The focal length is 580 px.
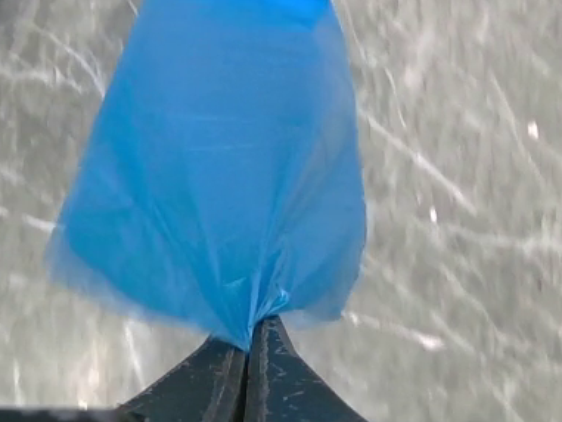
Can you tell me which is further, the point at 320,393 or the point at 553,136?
the point at 553,136

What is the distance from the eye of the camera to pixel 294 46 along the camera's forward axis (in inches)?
15.65

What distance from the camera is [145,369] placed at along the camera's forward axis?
1.158ft

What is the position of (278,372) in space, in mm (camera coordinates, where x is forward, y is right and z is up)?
(95, 0, -27)

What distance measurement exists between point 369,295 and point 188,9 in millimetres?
226

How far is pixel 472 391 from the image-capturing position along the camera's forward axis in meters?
0.390

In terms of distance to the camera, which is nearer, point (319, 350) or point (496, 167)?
point (319, 350)

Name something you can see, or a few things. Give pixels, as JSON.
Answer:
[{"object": "film", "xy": [214, 173]}]

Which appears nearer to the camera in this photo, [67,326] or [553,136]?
[67,326]

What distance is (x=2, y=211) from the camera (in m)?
0.354

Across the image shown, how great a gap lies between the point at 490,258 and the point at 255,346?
0.337 metres

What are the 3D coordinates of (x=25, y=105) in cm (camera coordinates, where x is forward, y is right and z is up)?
(36.9, -16.2, 6.7)

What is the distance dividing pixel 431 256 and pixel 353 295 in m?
0.064

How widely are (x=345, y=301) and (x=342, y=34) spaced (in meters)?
0.189

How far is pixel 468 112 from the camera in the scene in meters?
0.427

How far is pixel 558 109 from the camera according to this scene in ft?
1.451

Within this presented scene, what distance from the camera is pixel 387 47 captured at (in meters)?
0.424

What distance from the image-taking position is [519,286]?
410 millimetres
